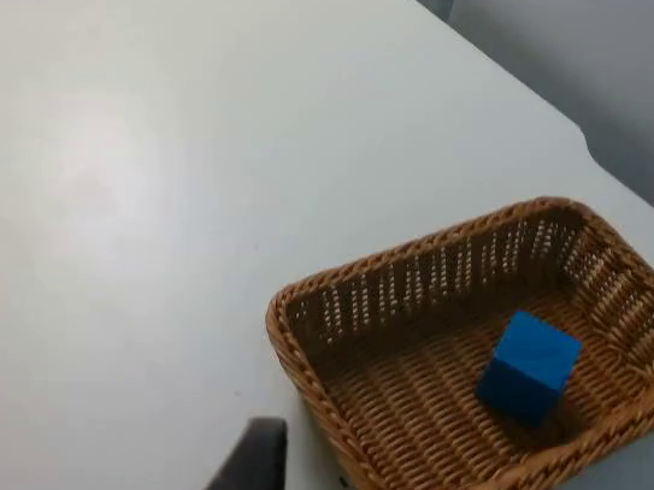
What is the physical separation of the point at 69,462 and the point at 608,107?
613mm

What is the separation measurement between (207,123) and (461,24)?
14.97 inches

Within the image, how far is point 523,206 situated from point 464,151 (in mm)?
157

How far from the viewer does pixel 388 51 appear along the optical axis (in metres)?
0.805

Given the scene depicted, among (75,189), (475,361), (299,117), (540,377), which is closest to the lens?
(540,377)

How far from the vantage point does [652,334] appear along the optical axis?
53.5 cm

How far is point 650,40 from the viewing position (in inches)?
27.64

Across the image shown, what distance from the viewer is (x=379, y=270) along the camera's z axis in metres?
0.507

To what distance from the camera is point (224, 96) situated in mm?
709

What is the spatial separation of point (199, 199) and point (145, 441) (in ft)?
0.729

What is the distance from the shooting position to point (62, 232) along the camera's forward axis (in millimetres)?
568

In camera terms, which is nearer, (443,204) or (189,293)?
(189,293)

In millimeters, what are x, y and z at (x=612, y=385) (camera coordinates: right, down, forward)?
(206, 102, 535)

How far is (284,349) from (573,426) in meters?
0.212

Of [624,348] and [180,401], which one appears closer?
[180,401]

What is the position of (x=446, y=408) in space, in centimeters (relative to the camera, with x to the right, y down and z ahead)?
(8.1, 11.2, 49.8)

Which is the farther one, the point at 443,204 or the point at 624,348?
the point at 443,204

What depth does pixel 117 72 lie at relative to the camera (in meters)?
0.709

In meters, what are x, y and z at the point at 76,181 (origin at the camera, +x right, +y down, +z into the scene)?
(-0.206, -0.052, 0.607)

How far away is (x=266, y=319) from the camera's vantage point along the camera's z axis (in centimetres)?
46.4

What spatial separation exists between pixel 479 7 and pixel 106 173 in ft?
1.596

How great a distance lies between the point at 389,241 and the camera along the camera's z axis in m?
0.614

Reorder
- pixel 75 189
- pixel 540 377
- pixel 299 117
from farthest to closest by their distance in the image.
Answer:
pixel 299 117
pixel 75 189
pixel 540 377
